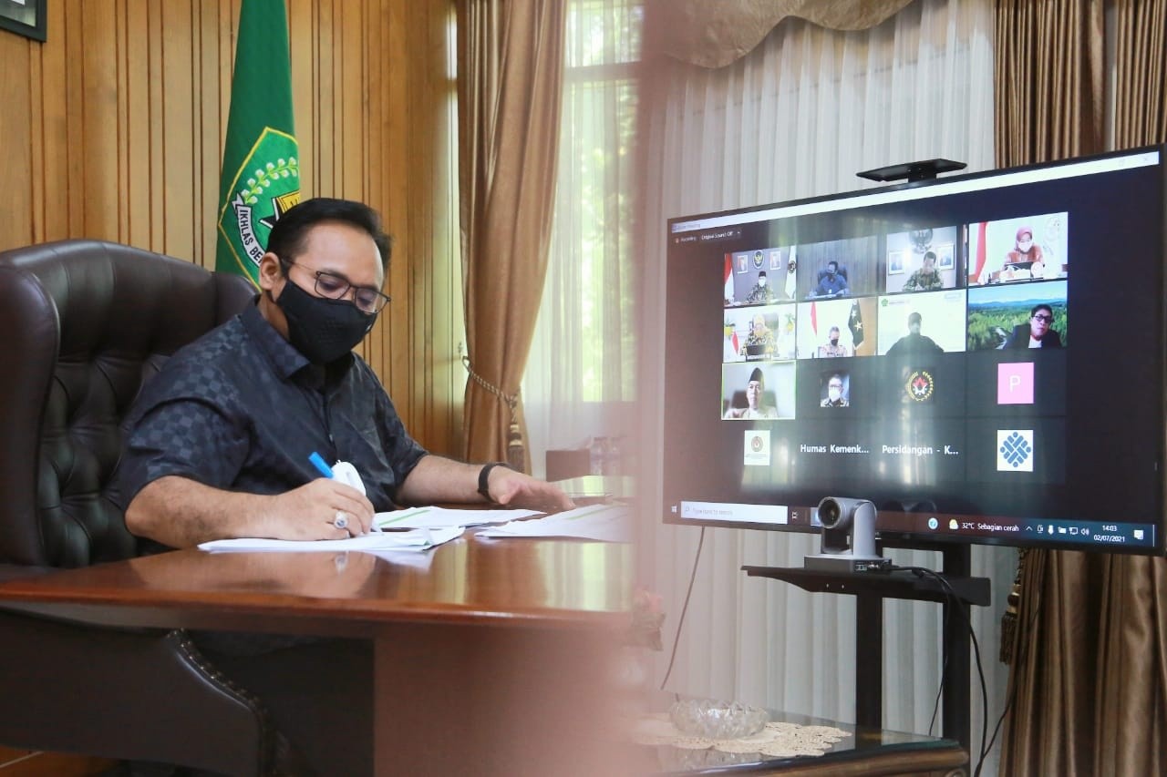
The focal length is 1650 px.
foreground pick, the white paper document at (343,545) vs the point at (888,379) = white paper document at (343,545)
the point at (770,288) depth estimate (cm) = 276
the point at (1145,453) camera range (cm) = 240
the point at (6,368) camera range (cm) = 221
